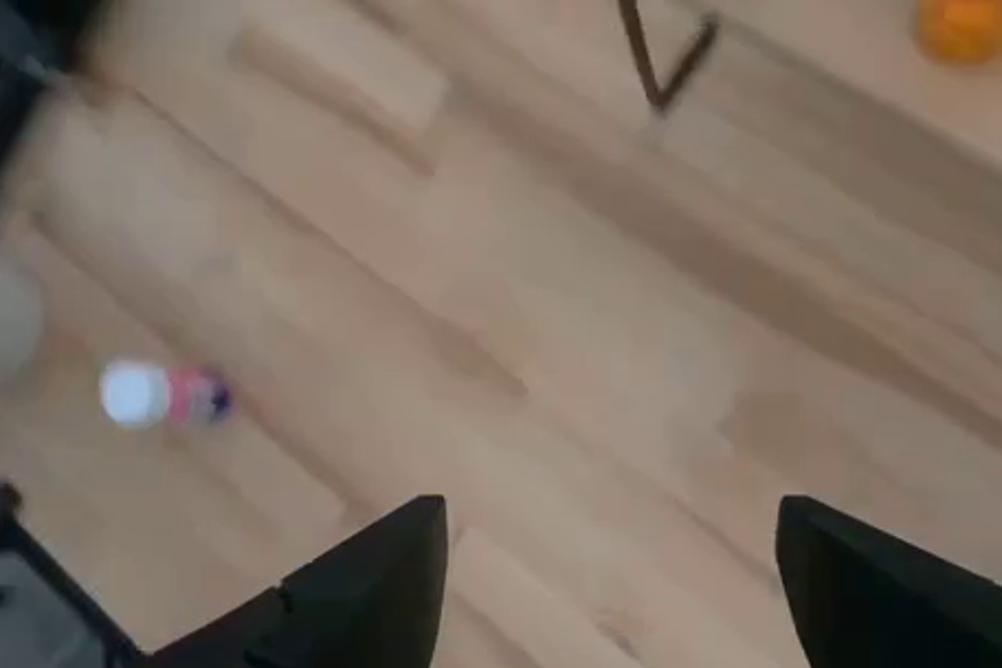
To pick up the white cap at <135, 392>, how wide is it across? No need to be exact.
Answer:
About 41 mm.
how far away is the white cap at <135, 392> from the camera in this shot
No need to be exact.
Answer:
About 438 mm.
